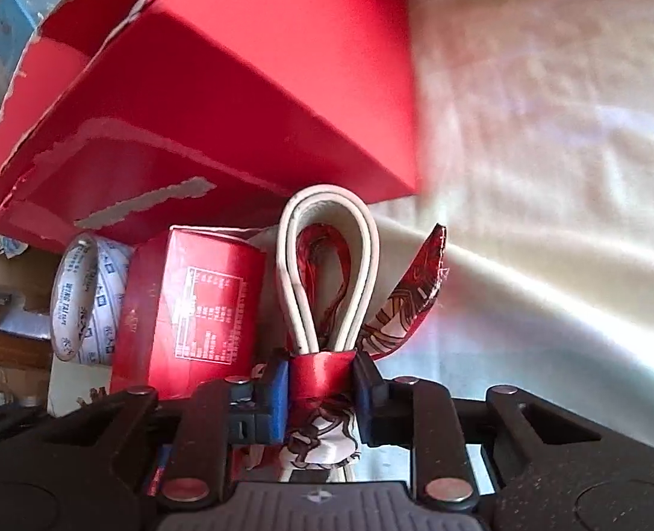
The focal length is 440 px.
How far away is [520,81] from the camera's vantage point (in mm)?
164

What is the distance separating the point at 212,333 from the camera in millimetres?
179

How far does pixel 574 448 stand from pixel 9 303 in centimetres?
411.6

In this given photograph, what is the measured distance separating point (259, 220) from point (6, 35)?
967 millimetres

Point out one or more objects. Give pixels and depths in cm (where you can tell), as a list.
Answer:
- tape roll [84,300]
- pale bedding [593,161]: 13.9 cm
- big red box [226,59]: 10.7 cm
- small red carton [186,306]: 17.3 cm

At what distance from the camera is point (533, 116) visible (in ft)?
0.518

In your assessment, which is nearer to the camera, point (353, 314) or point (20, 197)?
point (353, 314)

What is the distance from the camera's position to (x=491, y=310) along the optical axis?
0.149m

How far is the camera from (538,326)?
0.137 metres

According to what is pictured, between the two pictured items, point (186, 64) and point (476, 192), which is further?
point (476, 192)

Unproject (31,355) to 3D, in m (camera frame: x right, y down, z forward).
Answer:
(-1.785, 0.564, 2.264)

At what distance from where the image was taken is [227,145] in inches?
5.95

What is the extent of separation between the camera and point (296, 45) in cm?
12.6

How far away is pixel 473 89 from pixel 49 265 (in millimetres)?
1413

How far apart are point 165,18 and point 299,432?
0.109m

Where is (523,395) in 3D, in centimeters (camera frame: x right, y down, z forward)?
(4.0, 2.7, 8.4)

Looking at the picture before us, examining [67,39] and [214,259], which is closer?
[214,259]

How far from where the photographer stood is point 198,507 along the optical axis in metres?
0.053
